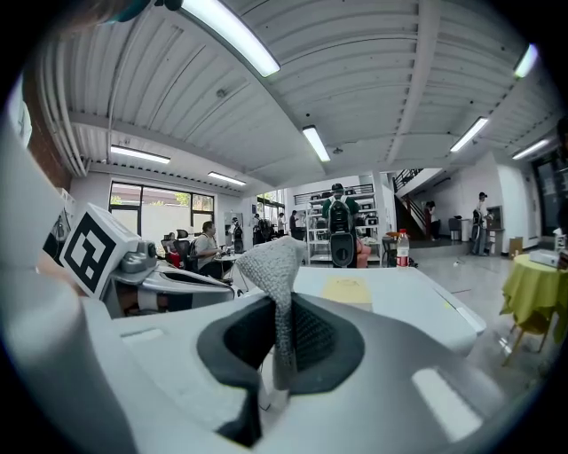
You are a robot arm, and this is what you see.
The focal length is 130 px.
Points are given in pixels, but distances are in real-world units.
**Question:** What is the Euclidean distance between the spot at pixel (204, 183) and the spot at pixel (377, 201)?
**Answer:** Straight line: 5.90 metres.

**Question:** What's the distance to the spot at pixel (377, 201) from the camera position?
**Answer:** Around 3.50 metres.

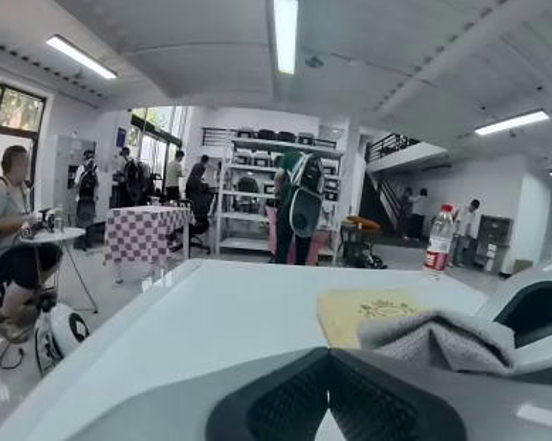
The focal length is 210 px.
**Question:** What is the Euclidean distance between the spot at pixel (494, 363) and the spot at pixel (297, 311)?
**Answer:** Straight line: 0.34 metres.

**Question:** What's the distance to the spot at pixel (487, 234) from the camera position?
**Answer:** Around 3.54 metres.

